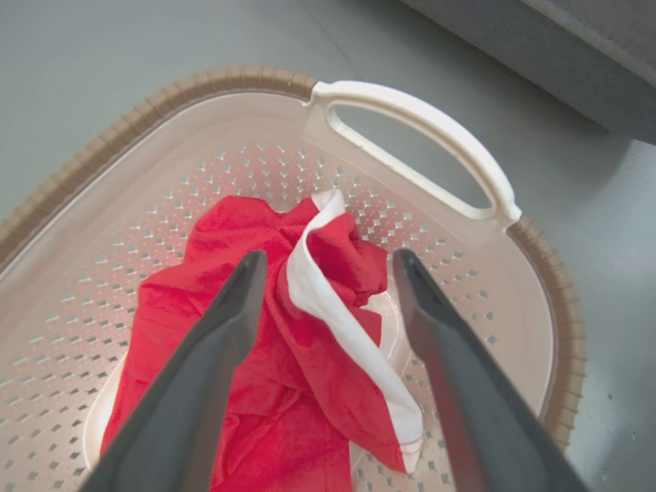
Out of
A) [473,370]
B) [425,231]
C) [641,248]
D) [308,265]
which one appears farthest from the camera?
[641,248]

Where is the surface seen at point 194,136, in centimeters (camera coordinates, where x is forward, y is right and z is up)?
(19.0, -7.6, 6.3)

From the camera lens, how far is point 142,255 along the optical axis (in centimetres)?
22.6

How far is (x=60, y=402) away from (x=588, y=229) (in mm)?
465

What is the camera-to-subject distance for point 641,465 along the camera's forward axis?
0.927ft

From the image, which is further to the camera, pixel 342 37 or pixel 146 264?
pixel 342 37

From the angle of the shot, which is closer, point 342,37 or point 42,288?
point 42,288

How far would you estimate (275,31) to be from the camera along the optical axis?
35.8 cm

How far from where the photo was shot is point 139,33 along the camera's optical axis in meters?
0.348

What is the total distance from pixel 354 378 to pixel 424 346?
0.133 meters

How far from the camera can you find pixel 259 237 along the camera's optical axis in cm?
21.6

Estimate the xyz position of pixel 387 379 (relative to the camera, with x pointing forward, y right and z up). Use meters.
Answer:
(0.186, 0.033, -0.074)

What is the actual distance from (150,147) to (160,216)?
0.185 feet

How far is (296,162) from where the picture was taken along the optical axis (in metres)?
0.214

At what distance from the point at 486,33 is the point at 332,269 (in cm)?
25.9

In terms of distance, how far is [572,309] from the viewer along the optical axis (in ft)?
0.437

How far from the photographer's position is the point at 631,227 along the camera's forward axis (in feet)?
1.068

